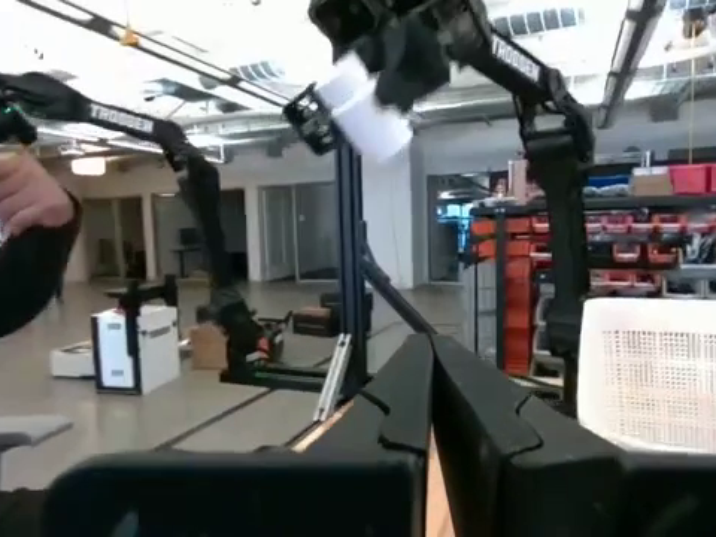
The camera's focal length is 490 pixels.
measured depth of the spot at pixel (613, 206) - 204.6 cm
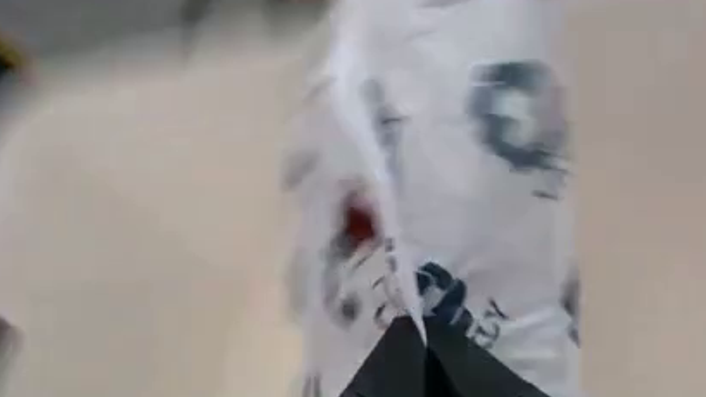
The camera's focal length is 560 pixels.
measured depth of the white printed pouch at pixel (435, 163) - 11.5 cm
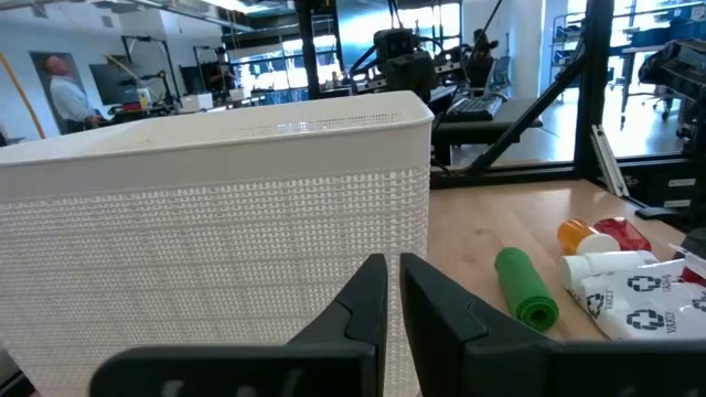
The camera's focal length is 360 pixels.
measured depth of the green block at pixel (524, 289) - 35.0 cm
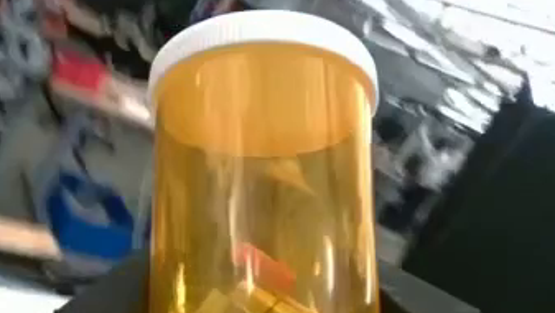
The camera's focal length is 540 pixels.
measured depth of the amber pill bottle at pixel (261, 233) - 8.0 cm
